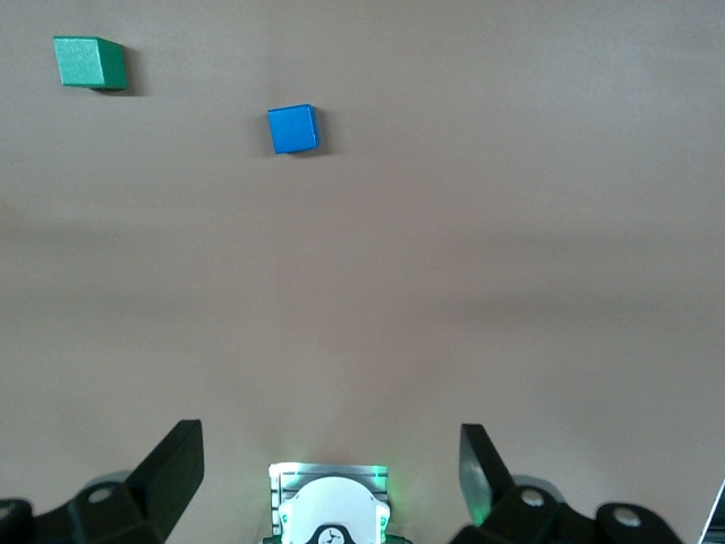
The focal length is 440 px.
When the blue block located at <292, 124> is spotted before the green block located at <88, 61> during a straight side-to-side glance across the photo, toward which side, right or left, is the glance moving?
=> left
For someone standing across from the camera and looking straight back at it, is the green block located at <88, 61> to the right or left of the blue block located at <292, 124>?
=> right
